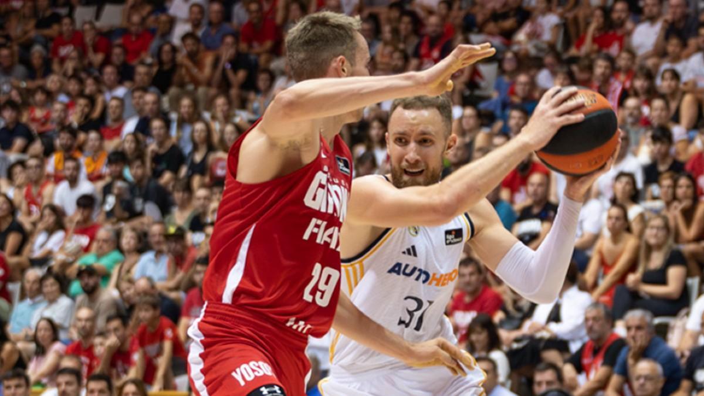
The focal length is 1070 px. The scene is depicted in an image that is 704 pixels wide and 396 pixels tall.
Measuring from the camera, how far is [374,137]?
13.1m

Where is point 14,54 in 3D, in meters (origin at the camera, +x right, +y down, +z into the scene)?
(-6.02, -2.56, 19.17)

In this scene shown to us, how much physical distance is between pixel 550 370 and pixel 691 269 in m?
2.04

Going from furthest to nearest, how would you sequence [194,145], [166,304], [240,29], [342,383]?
[240,29] > [194,145] > [166,304] > [342,383]

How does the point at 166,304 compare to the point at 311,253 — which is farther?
the point at 166,304

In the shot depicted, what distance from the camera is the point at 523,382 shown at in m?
9.42

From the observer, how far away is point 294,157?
14.3 feet

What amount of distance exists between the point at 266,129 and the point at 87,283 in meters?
8.75

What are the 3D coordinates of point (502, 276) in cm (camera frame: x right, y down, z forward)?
(73, 38, 520)

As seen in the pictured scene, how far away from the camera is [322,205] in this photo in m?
4.45

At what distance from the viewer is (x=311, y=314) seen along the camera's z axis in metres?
4.53

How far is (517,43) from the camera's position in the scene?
14594mm

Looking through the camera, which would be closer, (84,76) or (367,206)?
(367,206)

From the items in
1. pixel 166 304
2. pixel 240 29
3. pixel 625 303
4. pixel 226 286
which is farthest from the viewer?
pixel 240 29

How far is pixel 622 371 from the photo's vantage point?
8.87 metres

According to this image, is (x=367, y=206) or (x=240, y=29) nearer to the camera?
(x=367, y=206)

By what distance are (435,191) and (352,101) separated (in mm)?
527

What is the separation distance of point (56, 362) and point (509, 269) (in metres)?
7.92

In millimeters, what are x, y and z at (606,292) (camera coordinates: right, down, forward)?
(2413, 894, 10164)

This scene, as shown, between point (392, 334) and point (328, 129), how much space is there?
1010mm

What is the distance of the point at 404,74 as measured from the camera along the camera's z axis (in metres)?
3.84

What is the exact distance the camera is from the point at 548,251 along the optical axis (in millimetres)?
4832

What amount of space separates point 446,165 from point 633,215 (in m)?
2.50
